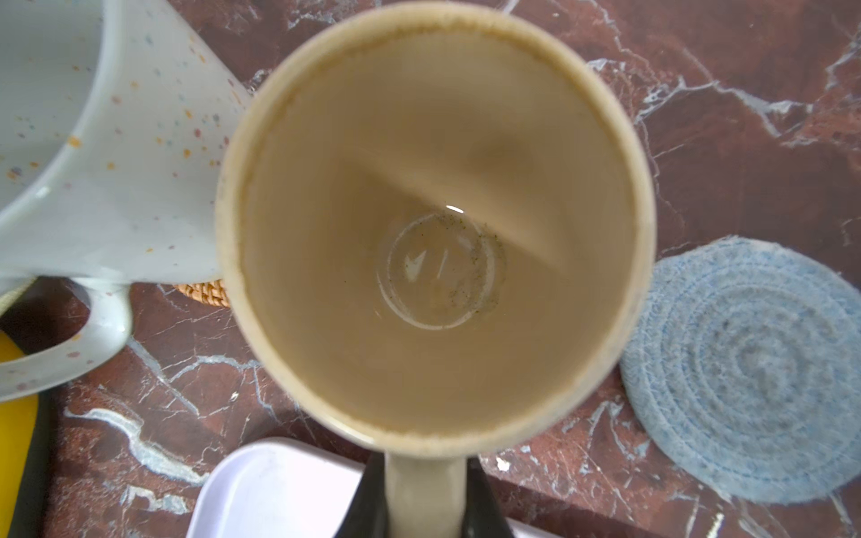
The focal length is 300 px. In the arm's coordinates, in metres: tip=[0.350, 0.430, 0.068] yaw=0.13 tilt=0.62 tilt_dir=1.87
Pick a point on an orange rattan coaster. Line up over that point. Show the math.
Orange rattan coaster: at (207, 292)
Where the gripper would land: (429, 397)
Offset right in the picture: about -0.115 m
Offset up in the picture: about 0.049 m
Picture right, in the arm's axes = (cos(yaw), sin(yaw)) = (cos(0.13), sin(0.13)) = (0.992, 0.130)
Picture up, in the arm's axes = (-sin(yaw), cos(yaw)) = (-0.130, 0.992)
Move = offset right * picture right + offset up * picture up = -0.115 * (0.992, 0.130) + 0.049 * (-0.130, 0.992) = (-0.120, 0.034) m
New position = tip + move = (0.350, 0.430) + (-0.120, 0.034) = (0.230, 0.464) m
Length of the move = sqrt((-0.120)^2 + 0.034^2) = 0.125 m
Already lined up (within 0.02 m)? 0.125 >= 0.02, so no
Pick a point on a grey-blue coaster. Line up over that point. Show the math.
Grey-blue coaster: at (742, 353)
Where the gripper would land: (429, 397)
Offset right in the picture: about 0.140 m
Offset up in the picture: about 0.020 m
Picture right, in the arm's axes = (cos(yaw), sin(yaw)) = (cos(0.13), sin(0.13)) = (0.992, 0.130)
Picture up, in the arm's axes = (-sin(yaw), cos(yaw)) = (-0.130, 0.992)
Move = offset right * picture right + offset up * picture up = 0.140 * (0.992, 0.130) + 0.020 * (-0.130, 0.992) = (0.136, 0.038) m
New position = tip + move = (0.350, 0.430) + (0.136, 0.038) = (0.486, 0.468) m
Length of the move = sqrt(0.136^2 + 0.038^2) = 0.141 m
Already lined up (within 0.02 m)? 0.141 >= 0.02, so no
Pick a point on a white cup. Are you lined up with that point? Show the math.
White cup: at (123, 103)
Where the gripper would land: (429, 397)
Offset right in the picture: about -0.060 m
Offset up in the picture: about 0.081 m
Picture right, in the arm's axes = (cos(yaw), sin(yaw)) = (cos(0.13), sin(0.13)) = (0.992, 0.130)
Picture up, in the arm's axes = (-sin(yaw), cos(yaw)) = (-0.130, 0.992)
Move = offset right * picture right + offset up * picture up = -0.060 * (0.992, 0.130) + 0.081 * (-0.130, 0.992) = (-0.070, 0.073) m
New position = tip + move = (0.350, 0.430) + (-0.070, 0.073) = (0.280, 0.503) m
Length of the move = sqrt((-0.070)^2 + 0.073^2) = 0.101 m
Lined up (within 0.02 m)? 0.101 >= 0.02, so no
